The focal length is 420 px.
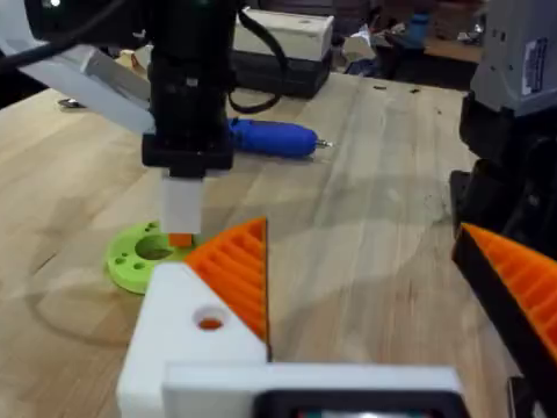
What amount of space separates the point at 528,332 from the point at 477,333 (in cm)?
23.8

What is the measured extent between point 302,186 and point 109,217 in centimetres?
23.6

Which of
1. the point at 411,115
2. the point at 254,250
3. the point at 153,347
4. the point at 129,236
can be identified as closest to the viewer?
the point at 153,347

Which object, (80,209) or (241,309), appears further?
(80,209)

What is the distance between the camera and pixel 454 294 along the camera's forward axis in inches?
15.93

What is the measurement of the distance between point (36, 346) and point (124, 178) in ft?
0.84

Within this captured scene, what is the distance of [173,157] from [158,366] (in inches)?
7.81

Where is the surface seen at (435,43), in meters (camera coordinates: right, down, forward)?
(0.631, -0.664, 1.731)

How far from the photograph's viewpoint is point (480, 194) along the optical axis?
464 mm

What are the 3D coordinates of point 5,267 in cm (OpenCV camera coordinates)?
(-25.5, 5.5, 38.5)

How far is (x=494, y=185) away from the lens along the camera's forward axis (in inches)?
17.55

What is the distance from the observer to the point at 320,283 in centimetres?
40.1

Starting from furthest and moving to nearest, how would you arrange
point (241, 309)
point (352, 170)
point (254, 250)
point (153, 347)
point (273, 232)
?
point (352, 170) → point (273, 232) → point (254, 250) → point (241, 309) → point (153, 347)

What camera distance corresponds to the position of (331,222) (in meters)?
0.48

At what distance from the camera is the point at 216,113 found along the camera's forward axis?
31.0 cm

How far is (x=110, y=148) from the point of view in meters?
0.59

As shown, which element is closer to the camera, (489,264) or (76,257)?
(489,264)

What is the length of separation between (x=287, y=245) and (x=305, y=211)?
6.9 centimetres

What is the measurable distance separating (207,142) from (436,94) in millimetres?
709

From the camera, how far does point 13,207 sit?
461 mm

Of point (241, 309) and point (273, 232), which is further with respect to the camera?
point (273, 232)

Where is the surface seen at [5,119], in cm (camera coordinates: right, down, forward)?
(-42.7, -14.0, 64.5)

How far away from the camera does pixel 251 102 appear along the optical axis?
77.0cm
